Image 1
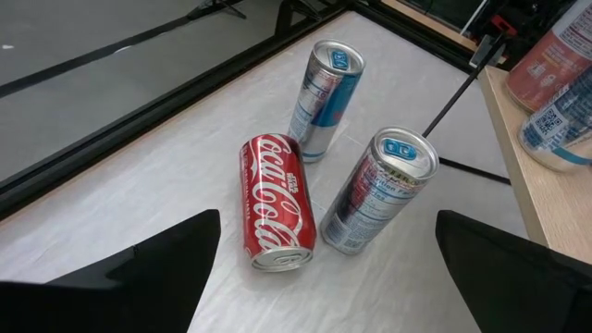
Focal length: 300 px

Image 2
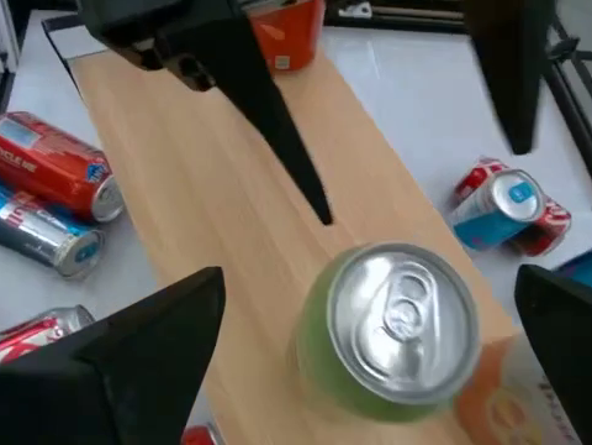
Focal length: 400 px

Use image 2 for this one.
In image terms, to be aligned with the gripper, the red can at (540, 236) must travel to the left.
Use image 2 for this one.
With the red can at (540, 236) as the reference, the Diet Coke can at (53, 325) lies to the left in the picture.
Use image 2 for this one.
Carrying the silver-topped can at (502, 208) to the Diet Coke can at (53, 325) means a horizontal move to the left in the frame.
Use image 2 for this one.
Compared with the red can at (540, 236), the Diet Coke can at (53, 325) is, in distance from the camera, closer.
